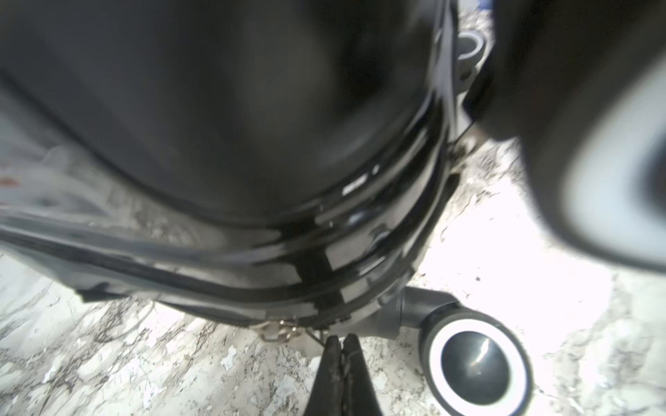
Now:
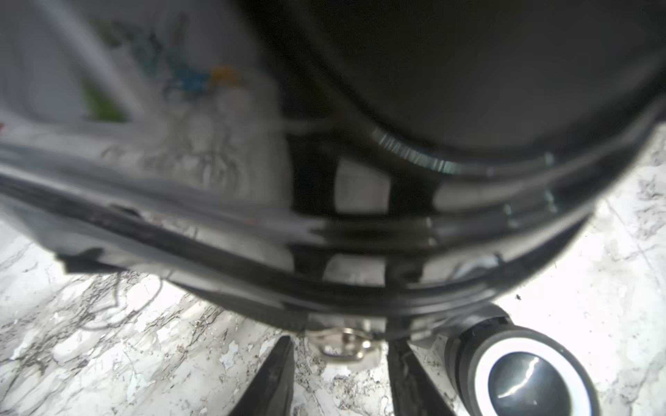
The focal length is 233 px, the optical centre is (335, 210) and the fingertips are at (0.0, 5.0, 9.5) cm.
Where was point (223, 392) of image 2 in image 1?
[225, 390]
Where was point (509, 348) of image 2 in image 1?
[455, 330]
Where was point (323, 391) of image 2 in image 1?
[311, 379]
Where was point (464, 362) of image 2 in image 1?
[422, 345]
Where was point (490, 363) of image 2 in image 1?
[441, 344]
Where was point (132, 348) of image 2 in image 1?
[145, 361]
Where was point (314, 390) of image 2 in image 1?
[303, 379]
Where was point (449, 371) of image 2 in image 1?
[417, 350]
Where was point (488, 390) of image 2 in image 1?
[441, 366]
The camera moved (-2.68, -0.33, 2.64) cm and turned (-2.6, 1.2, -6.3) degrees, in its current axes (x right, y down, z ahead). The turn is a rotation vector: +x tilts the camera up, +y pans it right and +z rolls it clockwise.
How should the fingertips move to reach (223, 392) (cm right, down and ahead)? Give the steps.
Match in image 1: (225, 390)
Lens distortion: small
Without the rotation = (225, 390) rotated by (2.6, -1.2, 6.3) degrees = (204, 363)
Shift in y = 363 − 392 = -29 px
Pixels from centre = 363 − 210 = 153 px
Depth = (focal length × move down − pixels from centre × move ahead) ÷ shift = (233 × (-0.33) − 153 × 2.64) ÷ (-29) = (-76.89 − 403.92) ÷ (-29) = -480.81 ÷ (-29) = 16.6 cm
Right of the camera ≈ -8.0 cm
Down from the camera ≈ 12.1 cm
Offset = (right, down, depth) − fingertips = (-8.0, 12.1, 16.6) − (0.0, 5.0, 9.5) = (-8.0, 7.1, 7.1) cm
Between the fingers? no
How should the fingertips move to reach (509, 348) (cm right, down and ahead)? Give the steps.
Match in image 1: (455, 330)
Lens distortion: small
Without the rotation = (455, 330) rotated by (2.6, -1.2, 6.3) degrees = (433, 328)
Shift in x = 433 − 509 = -76 px
Pixels from centre = 433 − 335 = 98 px
Depth = (focal length × move right − pixels from centre × move ahead) ÷ shift = (233 × (-2.68) − 98 × 2.64) ÷ (-76) = (-624.44 − 258.72) ÷ (-76) = -883.16 ÷ (-76) = 11.6 cm
Right of the camera ≈ 8.7 cm
Down from the camera ≈ 6.4 cm
Offset = (right, down, depth) − fingertips = (8.7, 6.4, 11.6) − (0.0, 5.0, 9.5) = (8.7, 1.4, 2.1) cm
Between the fingers? no
